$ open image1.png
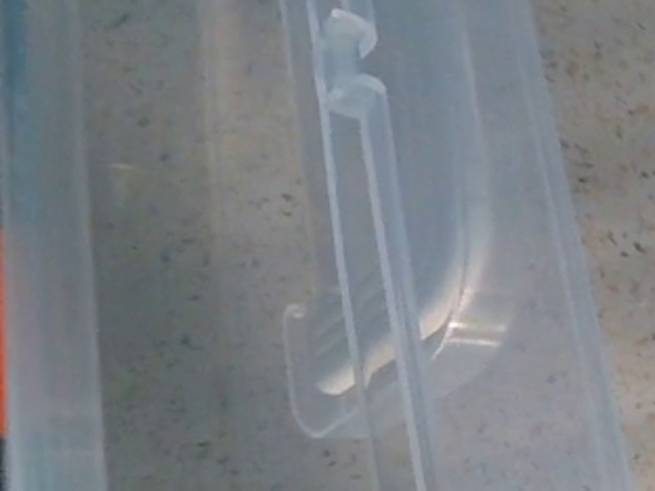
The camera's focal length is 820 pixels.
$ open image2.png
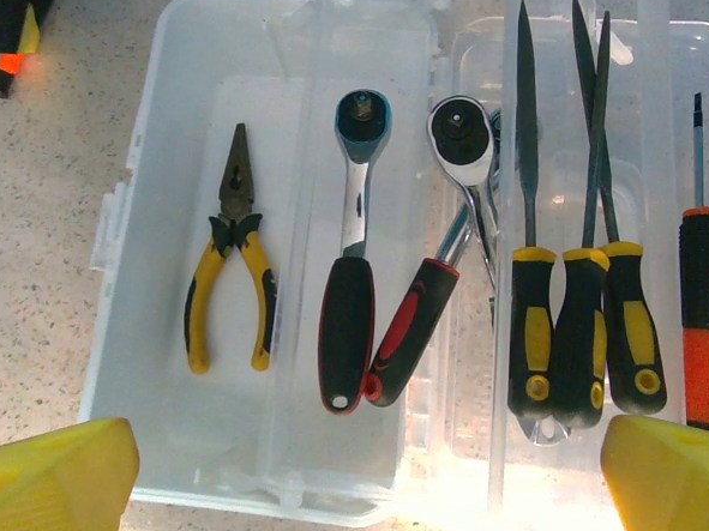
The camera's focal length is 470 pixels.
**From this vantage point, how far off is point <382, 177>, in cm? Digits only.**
30.7

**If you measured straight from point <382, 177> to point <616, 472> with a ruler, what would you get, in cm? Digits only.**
24.1

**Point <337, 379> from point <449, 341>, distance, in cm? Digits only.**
10.4

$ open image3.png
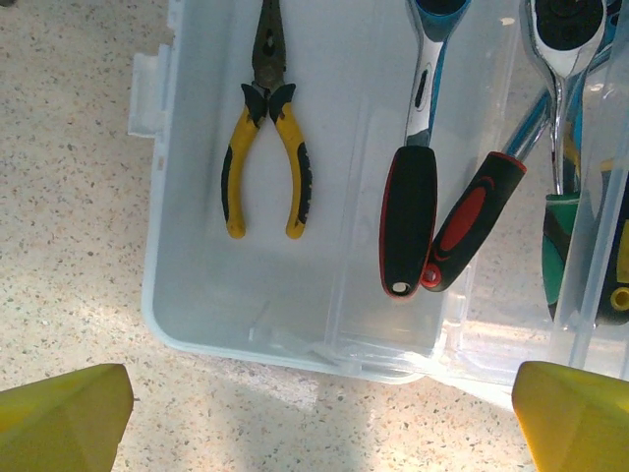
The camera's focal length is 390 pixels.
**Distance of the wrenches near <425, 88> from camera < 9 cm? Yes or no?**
No

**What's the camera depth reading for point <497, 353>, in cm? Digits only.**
26.3

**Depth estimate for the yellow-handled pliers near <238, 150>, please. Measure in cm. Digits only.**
24.5

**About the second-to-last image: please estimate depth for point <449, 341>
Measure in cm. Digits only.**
27.8

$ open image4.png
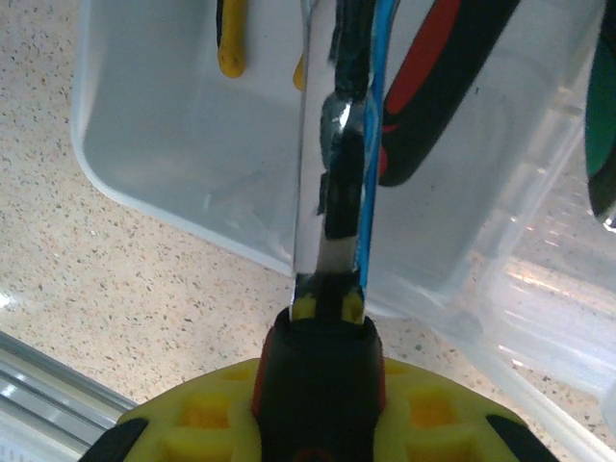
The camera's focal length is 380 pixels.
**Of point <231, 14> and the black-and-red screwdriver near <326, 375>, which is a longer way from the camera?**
point <231, 14>

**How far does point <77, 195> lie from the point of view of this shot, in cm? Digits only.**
24.3

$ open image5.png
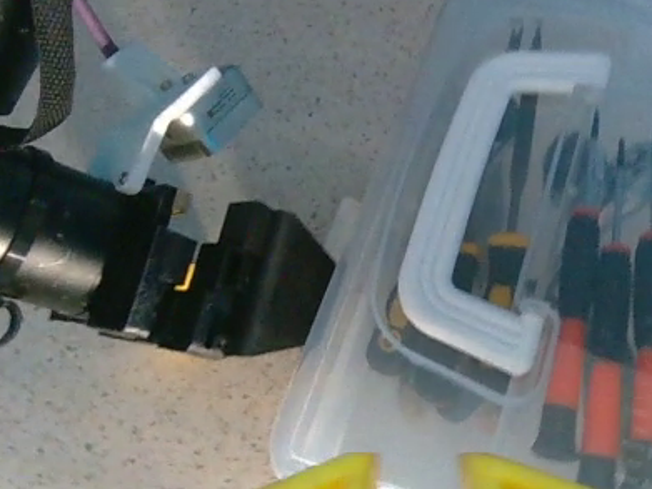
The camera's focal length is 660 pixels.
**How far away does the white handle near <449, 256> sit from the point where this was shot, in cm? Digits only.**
23.3

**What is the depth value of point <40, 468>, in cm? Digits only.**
37.5

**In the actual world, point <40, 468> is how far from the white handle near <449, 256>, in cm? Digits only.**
27.1

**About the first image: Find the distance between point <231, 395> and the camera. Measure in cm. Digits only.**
26.6

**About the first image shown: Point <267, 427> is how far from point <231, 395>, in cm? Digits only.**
1.6

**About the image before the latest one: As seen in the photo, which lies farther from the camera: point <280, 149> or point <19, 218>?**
point <19, 218>

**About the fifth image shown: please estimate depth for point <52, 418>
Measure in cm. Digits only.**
38.6

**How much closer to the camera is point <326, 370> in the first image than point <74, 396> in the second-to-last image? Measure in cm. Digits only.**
4.5

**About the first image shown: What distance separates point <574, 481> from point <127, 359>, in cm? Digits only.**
15.0

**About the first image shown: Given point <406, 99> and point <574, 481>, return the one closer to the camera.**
point <574, 481>

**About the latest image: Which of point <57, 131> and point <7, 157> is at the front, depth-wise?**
point <7, 157>

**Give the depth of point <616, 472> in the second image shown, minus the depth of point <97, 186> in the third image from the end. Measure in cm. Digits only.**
-17.5

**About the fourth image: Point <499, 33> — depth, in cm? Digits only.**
8.7

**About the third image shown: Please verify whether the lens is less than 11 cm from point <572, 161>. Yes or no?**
No

